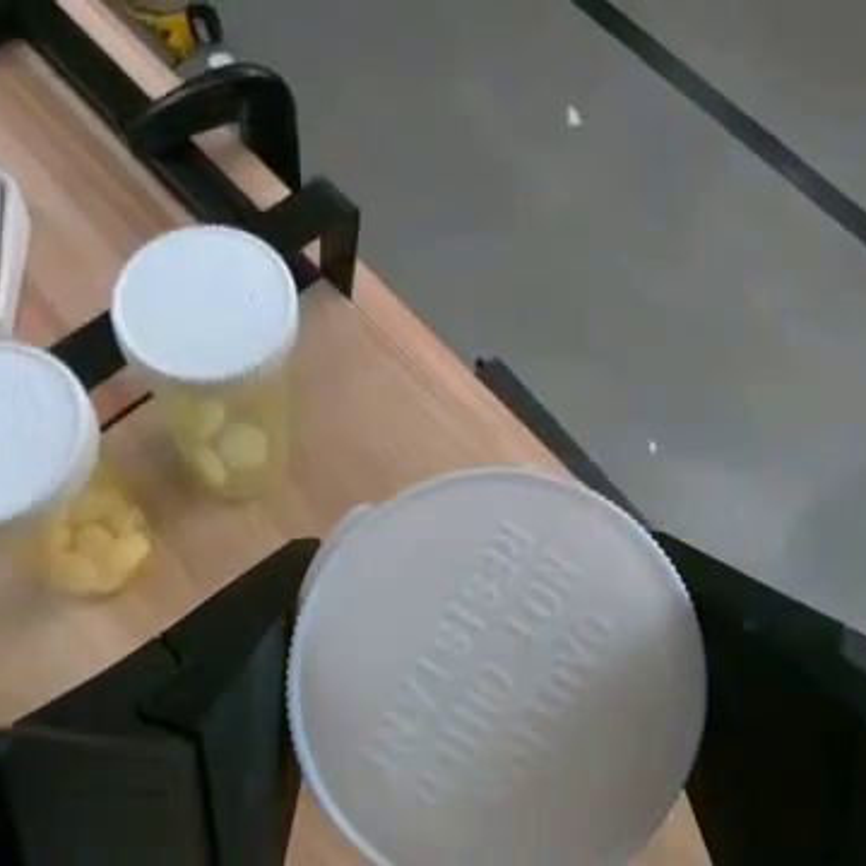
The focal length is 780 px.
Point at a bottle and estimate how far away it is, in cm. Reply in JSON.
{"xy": [208, 304], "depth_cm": 11.2}
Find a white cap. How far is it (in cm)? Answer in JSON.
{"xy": [501, 662], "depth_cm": 7.9}
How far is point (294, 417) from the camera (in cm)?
17.1
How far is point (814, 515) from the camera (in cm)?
127.8
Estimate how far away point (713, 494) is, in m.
1.270
